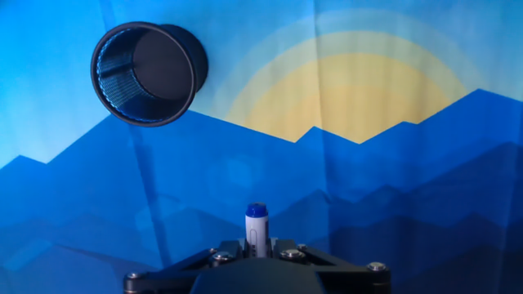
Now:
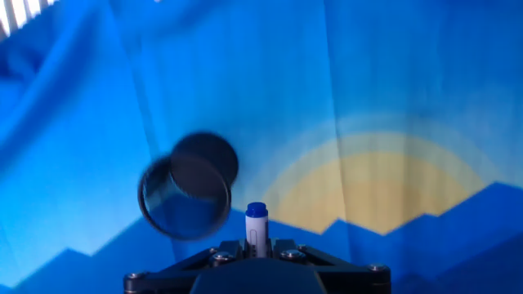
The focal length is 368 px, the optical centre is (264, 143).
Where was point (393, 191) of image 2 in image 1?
[372, 95]
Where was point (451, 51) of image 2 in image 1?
out of view
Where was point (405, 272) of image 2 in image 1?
[381, 189]
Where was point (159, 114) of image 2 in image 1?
out of view
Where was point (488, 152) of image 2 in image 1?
[472, 55]
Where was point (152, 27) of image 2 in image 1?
out of view
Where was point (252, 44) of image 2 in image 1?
out of view
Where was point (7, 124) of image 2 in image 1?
out of view
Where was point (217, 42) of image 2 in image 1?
out of view
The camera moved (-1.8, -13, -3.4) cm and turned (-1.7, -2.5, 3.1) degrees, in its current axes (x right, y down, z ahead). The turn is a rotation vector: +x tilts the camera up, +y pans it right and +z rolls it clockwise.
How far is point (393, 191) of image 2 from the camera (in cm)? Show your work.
In image 1: (372, 95)
Lens distortion: small
Corrected for the turn = (372, 95) rotated by (1.7, 2.5, -3.1) degrees = (387, 77)
Shift in y = 77 - 191 = -114 px
Pixels from centre = 77 - 143 = -66 px
Depth = (focal length · move down - pixels from centre · move ahead) / shift = (368 · (-13) - (-66) · (-3.4)) / (-114) = (-4784 - 224.4) / (-114) = -5008.4 / (-114) = 43.9 cm
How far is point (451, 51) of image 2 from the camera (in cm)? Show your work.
In image 1: out of view, so can't triangulate
Depth by eye ≈ 39.3 cm
